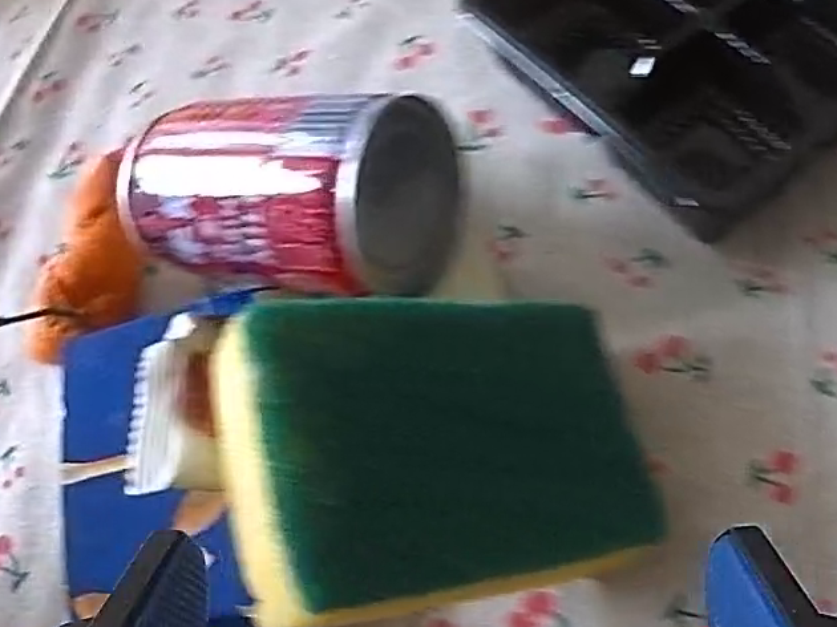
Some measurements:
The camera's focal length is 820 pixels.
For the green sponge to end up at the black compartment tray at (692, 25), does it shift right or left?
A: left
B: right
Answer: B
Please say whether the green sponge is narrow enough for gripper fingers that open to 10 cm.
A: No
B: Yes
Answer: B
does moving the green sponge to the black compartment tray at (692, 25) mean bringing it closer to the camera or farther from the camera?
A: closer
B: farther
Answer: B
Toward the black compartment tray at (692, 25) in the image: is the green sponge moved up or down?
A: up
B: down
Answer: A
